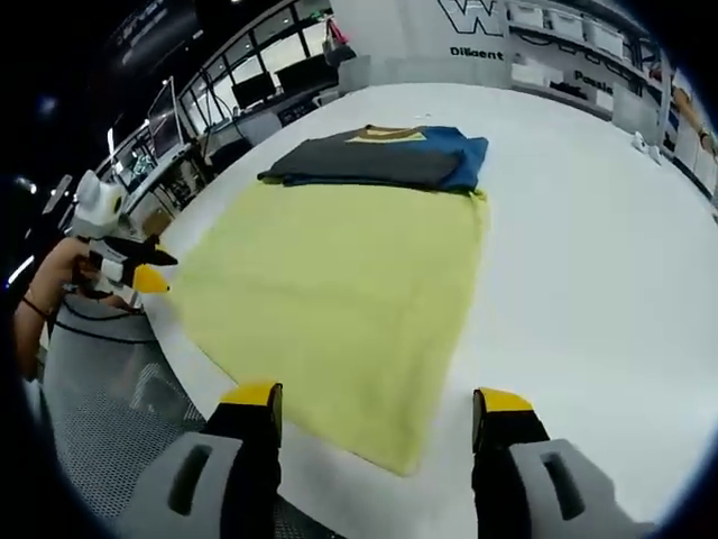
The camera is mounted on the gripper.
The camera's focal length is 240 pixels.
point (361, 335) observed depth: 16 centimetres.
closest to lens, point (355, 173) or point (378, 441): Point (378, 441).
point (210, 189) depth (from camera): 44 centimetres.
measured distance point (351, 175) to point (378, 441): 28 centimetres.
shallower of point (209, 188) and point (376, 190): Point (376, 190).
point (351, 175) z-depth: 27 centimetres.
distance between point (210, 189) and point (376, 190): 46 centimetres.
